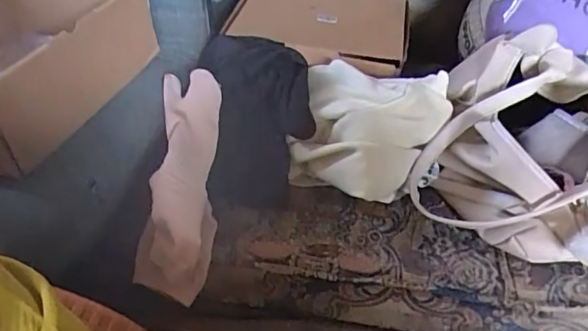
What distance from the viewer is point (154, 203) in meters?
0.570

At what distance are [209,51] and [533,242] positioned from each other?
0.487m

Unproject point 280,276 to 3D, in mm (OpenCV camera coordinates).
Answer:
(-15, 125, 593)

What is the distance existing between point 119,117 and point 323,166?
0.799ft

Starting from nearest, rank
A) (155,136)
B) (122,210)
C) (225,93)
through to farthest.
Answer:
(122,210), (155,136), (225,93)

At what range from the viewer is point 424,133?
616 mm

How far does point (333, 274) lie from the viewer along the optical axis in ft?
1.901

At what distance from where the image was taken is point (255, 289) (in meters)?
0.596

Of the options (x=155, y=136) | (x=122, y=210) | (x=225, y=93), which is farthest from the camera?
(x=225, y=93)

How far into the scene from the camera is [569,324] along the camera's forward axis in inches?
21.23

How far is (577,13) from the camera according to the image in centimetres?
67.4

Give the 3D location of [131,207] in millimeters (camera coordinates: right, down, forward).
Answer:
(-173, 44, 560)

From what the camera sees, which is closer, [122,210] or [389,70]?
[122,210]

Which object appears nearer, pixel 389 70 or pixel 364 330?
pixel 364 330

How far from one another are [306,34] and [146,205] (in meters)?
0.588

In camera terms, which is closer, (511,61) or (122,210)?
(122,210)

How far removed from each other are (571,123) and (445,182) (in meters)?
0.158

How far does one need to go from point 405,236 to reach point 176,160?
28.1 centimetres

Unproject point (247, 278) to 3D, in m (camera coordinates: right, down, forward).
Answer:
(-0.053, 0.129, 0.599)

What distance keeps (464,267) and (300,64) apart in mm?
301

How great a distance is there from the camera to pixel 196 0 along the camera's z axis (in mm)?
750

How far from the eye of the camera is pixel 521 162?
55.5cm

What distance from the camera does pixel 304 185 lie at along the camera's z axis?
2.211ft
